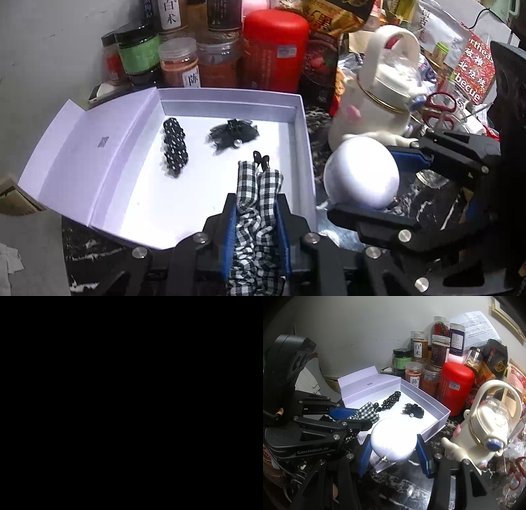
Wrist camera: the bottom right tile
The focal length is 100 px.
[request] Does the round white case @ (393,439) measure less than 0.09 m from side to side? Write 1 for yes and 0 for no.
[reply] 1
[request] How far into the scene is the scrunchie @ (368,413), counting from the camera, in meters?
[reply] About 0.150 m from the camera.
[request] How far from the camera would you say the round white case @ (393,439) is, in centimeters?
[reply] I'd say 9.3 cm.
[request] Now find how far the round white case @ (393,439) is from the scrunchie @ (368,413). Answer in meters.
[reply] I'd say 0.073 m.
